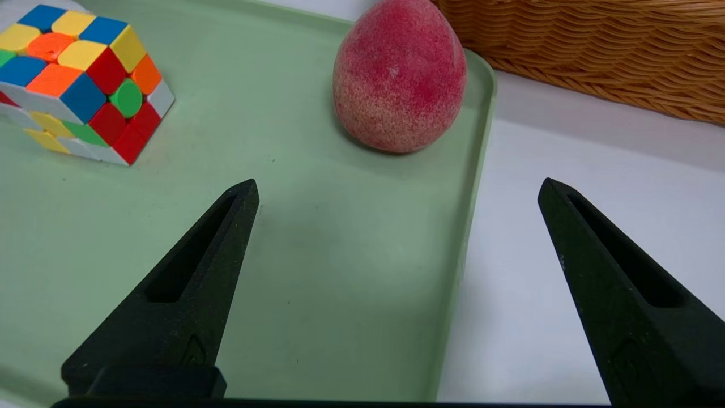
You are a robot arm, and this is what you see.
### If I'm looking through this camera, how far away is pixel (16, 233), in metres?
0.189 m

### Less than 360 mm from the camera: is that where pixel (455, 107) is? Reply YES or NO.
YES

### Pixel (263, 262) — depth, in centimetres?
18.4 cm

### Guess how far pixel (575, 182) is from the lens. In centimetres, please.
21.5 cm

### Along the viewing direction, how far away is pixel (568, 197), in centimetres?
10.5 cm

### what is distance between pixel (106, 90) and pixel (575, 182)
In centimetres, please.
25.8 cm

